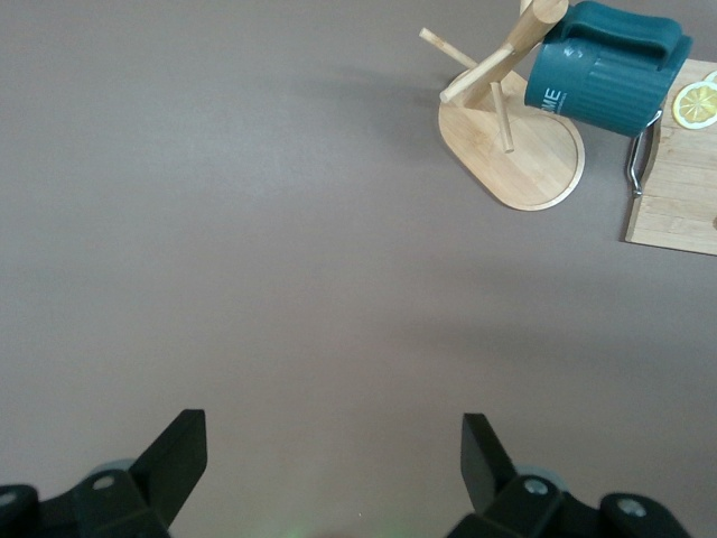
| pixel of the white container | white container not found |
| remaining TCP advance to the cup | 175 mm |
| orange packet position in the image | orange packet not found |
